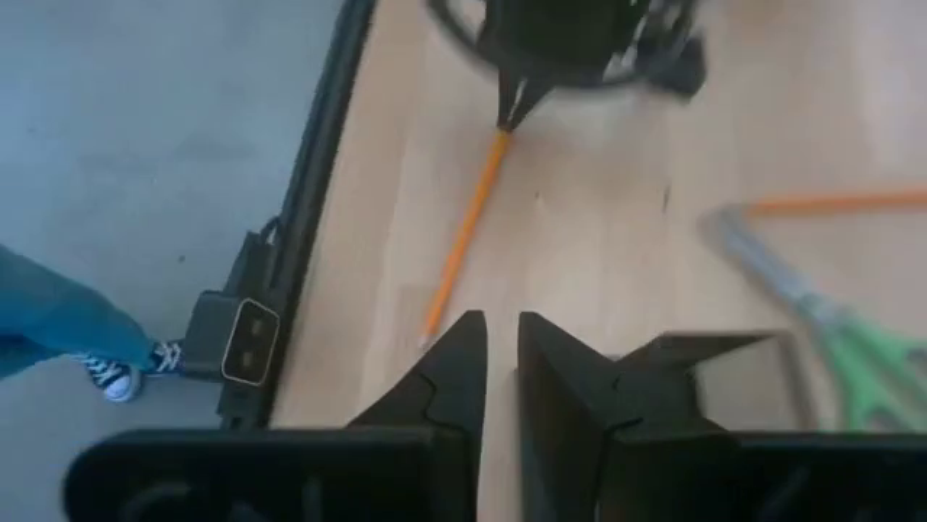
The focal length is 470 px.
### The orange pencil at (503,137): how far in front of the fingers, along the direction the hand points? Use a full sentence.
To be level with the orange pencil at (503,137), the gripper must still advance 10.2 inches.

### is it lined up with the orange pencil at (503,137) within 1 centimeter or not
no

